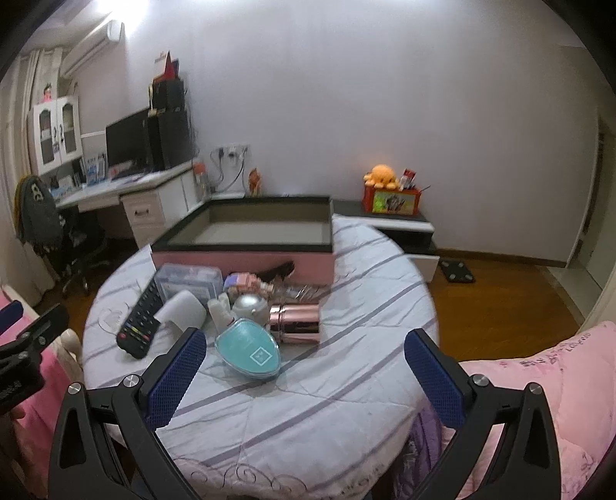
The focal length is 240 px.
Comparing point 356,101 and point 487,194, the more distant object is point 487,194.
The 3D distance between point 461,350 and point 162,173 comes to 189 centimeters.
The depth of point 137,135 minus the depth of point 367,297 comes out to 86 centimeters.
From the camera, point 216,130 is more distant than point 162,173 by 21 centimeters.
Relative to the camera, point 461,350 sits at a depth of 96 centimeters.
The Euclidean distance from point 356,101 to point 216,130 measures 91 centimeters.
As the crow flies, point 367,297 to point 487,194 is 177 centimeters.
